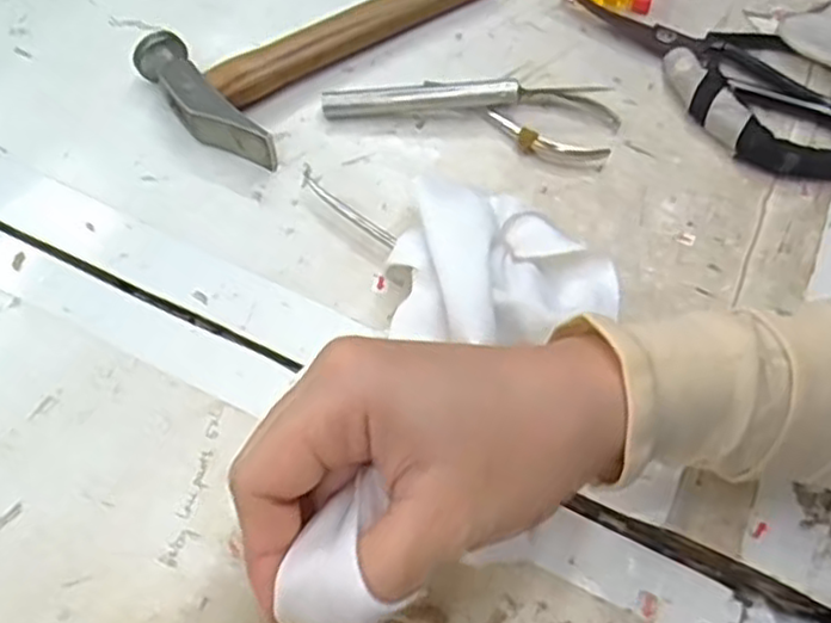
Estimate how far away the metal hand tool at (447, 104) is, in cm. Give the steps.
Edge pixels: (321, 98), (619, 125)
Real span parallel to the image plane ≈ 15.5 cm
Span in pixels = √((619 - 321)² + (125 - 98)²) = 299 px
Focal length ≈ 810 px
Depth = focal length · real span / span in pixels = 810 · 15.5 / 299 = 42.0 cm
